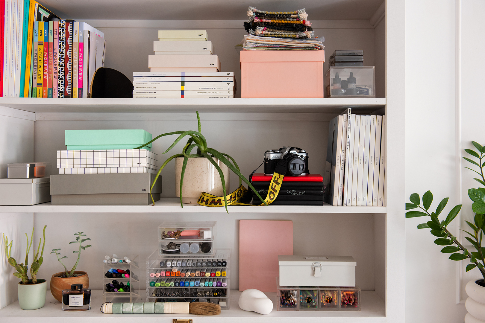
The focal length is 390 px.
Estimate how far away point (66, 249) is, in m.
1.418
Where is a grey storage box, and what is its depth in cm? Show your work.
Pixel: (104, 189)
Endpoints: (50, 190), (161, 188)
Apparent size = sqrt((161 - 50)^2 + (190 - 188)^2) = 111 px
Actual size ≈ 34.2 cm
Distance from the camera = focal length * actual size / apparent size = 390 * 34.2 / 111 = 120.2 cm
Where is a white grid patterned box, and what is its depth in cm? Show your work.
Pixel: (107, 158)
Endpoints: (57, 158), (156, 158)
Apparent size = 156 - 57 = 99 px
Actual size ≈ 30.8 cm
Distance from the camera = focal length * actual size / apparent size = 390 * 30.8 / 99 = 121.3 cm
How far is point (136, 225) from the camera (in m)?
1.419
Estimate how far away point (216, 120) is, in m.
1.420
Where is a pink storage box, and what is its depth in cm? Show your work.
Pixel: (282, 73)
Endpoints: (241, 73), (322, 73)
Apparent size = 322 - 241 = 81 px
Actual size ≈ 24.9 cm
Distance from the camera = focal length * actual size / apparent size = 390 * 24.9 / 81 = 119.9 cm
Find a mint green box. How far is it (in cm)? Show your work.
Pixel: (107, 139)
Endpoints: (64, 139), (151, 138)
Apparent size = sqrt((151 - 64)^2 + (139 - 138)^2) = 87 px
Actual size ≈ 27.0 cm
Distance from the camera = focal length * actual size / apparent size = 390 * 27.0 / 87 = 121.0 cm
